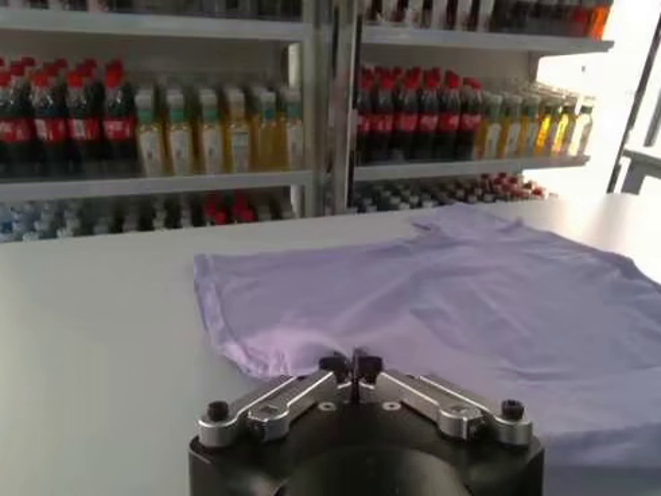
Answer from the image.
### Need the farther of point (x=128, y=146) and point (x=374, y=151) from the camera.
Farther: point (x=374, y=151)

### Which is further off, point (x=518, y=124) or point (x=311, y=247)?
I think point (x=518, y=124).

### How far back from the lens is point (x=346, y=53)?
About 102 cm from the camera.

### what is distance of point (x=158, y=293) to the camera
It's roughly 49 cm from the lens.

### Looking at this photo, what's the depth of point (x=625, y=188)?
Around 140 cm.

